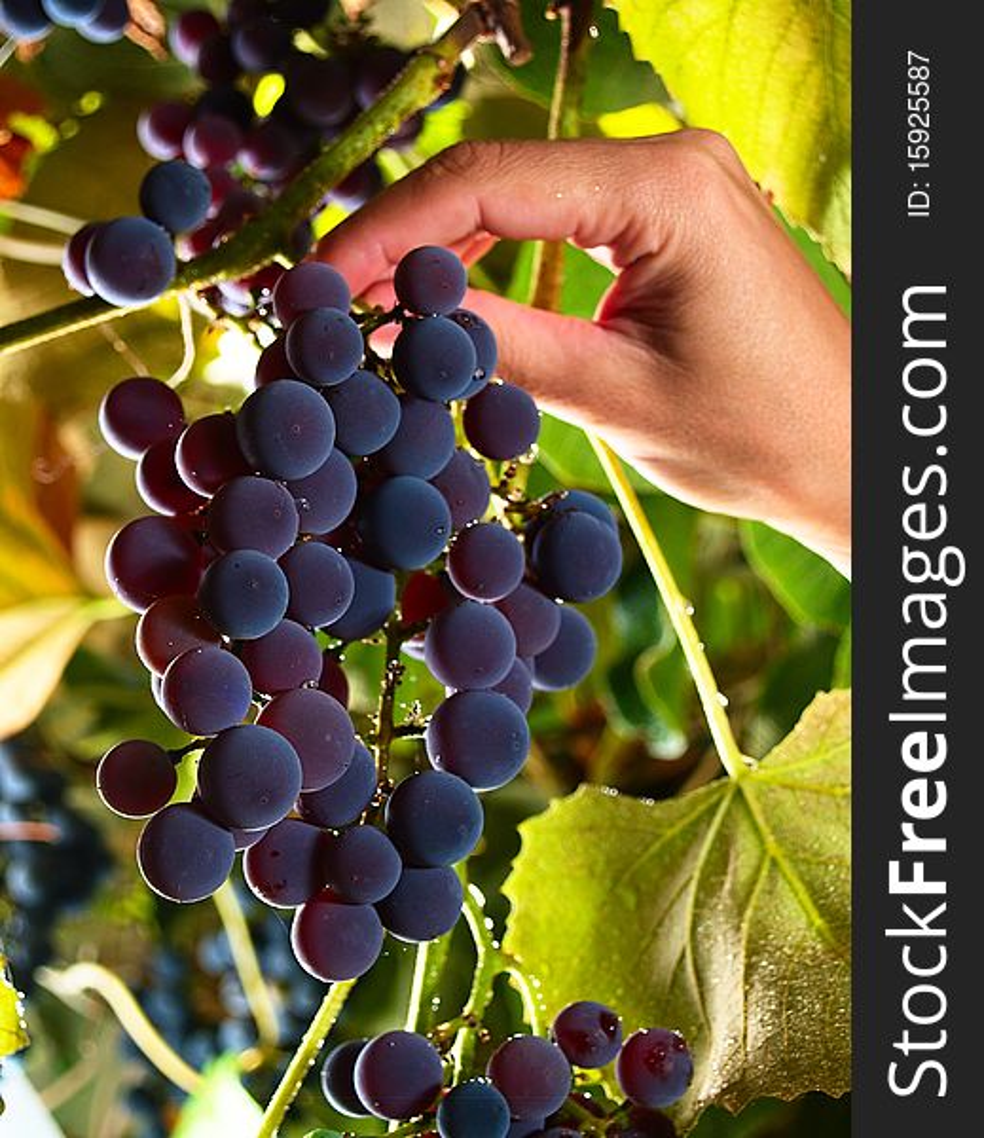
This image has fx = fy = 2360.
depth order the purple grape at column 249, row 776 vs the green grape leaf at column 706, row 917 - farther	The green grape leaf
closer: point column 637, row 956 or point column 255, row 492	Point column 255, row 492
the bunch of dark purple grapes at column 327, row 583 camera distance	49.6 centimeters
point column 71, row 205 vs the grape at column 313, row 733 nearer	The grape at column 313, row 733
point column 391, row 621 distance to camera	53.2 centimeters
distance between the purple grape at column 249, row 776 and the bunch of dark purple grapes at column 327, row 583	4.9 centimeters
